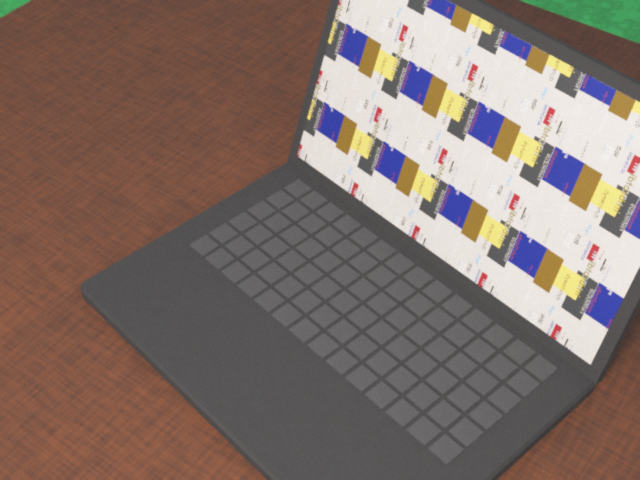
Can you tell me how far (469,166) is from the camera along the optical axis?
71.1 centimetres

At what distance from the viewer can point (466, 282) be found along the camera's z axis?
73.5cm

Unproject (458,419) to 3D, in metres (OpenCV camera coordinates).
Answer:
(0.090, 0.116, 0.655)

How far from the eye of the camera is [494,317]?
71.7 centimetres

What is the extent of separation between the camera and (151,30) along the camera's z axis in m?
0.998

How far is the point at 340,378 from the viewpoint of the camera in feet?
2.227

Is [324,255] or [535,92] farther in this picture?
[324,255]

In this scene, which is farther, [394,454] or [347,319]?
[347,319]

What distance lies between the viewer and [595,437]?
659 millimetres

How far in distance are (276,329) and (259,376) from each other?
0.042 metres

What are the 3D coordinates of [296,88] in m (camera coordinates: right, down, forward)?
(-0.022, -0.139, 0.930)

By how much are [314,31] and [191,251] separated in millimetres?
329

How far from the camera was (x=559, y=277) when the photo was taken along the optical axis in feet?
2.225

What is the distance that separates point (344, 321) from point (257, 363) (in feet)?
0.230

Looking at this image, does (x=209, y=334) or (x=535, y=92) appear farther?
(x=209, y=334)

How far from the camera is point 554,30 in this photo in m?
0.997

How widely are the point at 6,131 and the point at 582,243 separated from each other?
1.669 feet
